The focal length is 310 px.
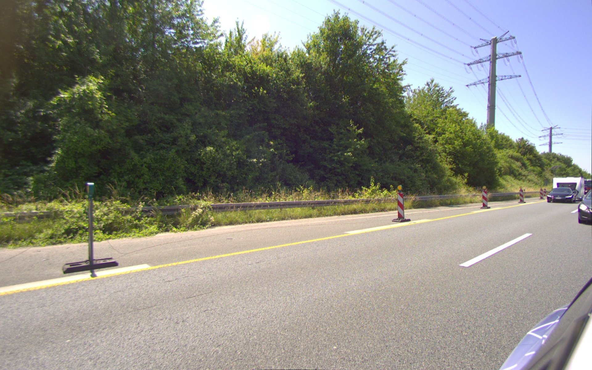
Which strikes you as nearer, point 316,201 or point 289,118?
point 316,201

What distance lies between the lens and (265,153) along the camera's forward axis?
1782cm

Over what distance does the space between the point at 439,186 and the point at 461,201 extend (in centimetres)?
300

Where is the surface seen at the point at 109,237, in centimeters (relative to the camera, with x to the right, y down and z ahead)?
(-504, 150, 843)

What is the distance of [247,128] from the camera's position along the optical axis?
1971 centimetres

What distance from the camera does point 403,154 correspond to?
29405mm

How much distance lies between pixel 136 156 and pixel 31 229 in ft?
17.0

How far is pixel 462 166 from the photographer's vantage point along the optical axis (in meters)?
32.6

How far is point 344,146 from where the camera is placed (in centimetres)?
2437

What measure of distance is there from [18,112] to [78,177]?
3601 millimetres

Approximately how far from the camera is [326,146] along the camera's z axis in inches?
896

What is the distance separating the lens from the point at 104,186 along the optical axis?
11.8 meters

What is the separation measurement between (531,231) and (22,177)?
57.9 ft

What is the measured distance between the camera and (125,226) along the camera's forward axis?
30.6 ft

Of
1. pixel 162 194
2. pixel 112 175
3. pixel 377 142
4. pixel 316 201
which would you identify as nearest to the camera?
pixel 112 175

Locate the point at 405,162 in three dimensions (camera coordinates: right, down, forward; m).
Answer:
(10.52, -1.69, 28.45)

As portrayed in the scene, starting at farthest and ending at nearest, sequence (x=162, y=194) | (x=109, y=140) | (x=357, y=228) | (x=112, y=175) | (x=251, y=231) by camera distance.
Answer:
1. (x=162, y=194)
2. (x=112, y=175)
3. (x=109, y=140)
4. (x=357, y=228)
5. (x=251, y=231)

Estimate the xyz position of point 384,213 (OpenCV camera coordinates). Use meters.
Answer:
(4.92, 1.64, 16.34)

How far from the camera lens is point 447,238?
8563mm

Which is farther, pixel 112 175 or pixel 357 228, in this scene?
pixel 112 175

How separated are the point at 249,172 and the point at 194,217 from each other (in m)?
6.30

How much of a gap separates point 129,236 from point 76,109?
18.5 ft
